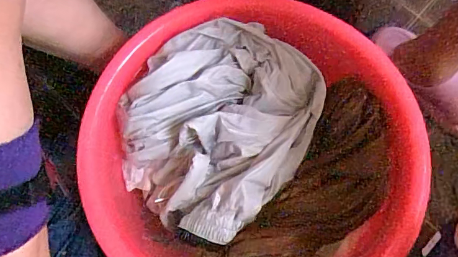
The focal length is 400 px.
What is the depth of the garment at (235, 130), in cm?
45.9
